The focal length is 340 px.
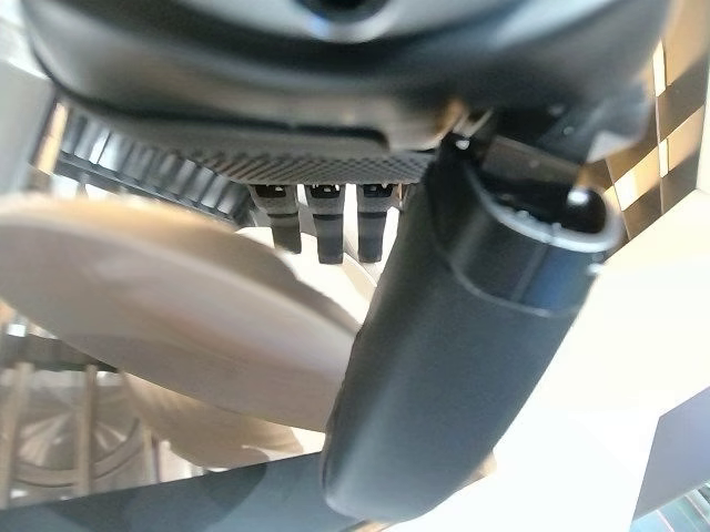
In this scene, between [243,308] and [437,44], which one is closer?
[437,44]

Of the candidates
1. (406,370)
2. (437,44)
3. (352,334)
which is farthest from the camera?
(352,334)

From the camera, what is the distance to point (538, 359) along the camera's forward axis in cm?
6.1

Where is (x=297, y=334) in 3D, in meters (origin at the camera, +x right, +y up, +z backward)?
(-0.026, -0.021, -0.129)

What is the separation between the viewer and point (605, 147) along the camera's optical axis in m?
0.052

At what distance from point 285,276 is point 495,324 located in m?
0.080

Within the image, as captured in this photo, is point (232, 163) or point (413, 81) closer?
point (413, 81)

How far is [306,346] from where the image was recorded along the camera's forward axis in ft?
0.438

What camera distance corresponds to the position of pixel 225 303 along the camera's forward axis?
12.5cm

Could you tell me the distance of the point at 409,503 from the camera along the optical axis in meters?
0.087

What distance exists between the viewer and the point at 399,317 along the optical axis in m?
0.064

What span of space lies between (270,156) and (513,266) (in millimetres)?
48

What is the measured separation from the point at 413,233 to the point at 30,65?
1.227 ft

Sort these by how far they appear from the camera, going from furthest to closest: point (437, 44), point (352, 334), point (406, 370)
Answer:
point (352, 334)
point (406, 370)
point (437, 44)

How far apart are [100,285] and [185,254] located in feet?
0.149

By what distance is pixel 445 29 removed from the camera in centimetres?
3.9

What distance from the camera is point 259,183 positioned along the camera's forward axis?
0.089 meters

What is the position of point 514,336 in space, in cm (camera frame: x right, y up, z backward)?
(2.6, -1.0, -5.8)

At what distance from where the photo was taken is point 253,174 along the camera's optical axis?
0.260 feet

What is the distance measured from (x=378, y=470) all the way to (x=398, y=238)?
2.21 inches

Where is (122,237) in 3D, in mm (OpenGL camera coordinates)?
(-79, 14, -111)

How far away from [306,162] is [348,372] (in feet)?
0.162

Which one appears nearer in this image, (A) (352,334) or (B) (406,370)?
(B) (406,370)
